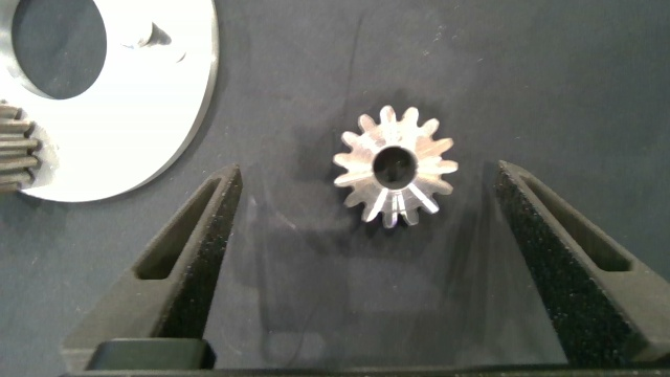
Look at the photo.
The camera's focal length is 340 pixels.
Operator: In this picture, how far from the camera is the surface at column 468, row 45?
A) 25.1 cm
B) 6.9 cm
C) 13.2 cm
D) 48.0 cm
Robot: C
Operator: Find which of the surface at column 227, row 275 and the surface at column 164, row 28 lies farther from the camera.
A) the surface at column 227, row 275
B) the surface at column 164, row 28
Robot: A
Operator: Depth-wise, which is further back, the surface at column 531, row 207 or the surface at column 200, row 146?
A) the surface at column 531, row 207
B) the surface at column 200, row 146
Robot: B
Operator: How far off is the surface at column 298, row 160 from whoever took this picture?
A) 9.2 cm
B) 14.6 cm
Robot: B
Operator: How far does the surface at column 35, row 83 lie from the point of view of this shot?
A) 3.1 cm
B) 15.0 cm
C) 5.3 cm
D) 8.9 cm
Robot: B
